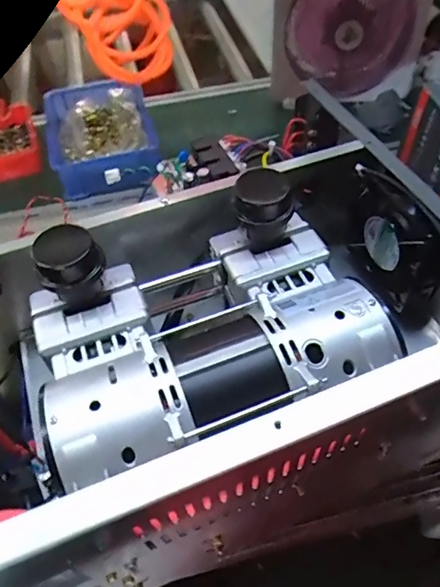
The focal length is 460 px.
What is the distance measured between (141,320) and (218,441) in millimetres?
146

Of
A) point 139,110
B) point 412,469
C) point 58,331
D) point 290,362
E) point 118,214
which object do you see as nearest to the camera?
point 290,362

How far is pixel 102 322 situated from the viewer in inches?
16.53

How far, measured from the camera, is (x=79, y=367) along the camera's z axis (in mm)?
404

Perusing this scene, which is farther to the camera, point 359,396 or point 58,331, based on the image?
point 58,331

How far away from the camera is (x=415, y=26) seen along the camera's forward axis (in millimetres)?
1156

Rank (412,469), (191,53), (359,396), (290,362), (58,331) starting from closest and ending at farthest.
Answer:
(359,396) → (290,362) → (58,331) → (412,469) → (191,53)

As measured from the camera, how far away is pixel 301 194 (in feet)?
1.984

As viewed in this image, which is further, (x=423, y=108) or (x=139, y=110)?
(x=139, y=110)

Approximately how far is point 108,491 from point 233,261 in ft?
0.773

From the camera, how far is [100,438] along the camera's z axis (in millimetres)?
345

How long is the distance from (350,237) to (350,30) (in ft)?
2.781

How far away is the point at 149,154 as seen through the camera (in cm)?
95.8

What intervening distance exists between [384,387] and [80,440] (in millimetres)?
225

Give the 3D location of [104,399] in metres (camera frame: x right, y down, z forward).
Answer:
(-0.089, 0.081, 0.358)

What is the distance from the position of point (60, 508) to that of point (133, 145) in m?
0.824

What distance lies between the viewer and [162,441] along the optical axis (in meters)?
0.350

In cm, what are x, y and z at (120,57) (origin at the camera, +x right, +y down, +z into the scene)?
(-12.8, -30.3, 59.8)

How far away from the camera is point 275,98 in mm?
1286

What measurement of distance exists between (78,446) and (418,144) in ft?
1.926

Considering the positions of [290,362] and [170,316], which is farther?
[170,316]

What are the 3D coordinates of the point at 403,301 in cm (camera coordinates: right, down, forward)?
(20.5, 0.9, 51.9)

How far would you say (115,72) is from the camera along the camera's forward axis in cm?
63.4
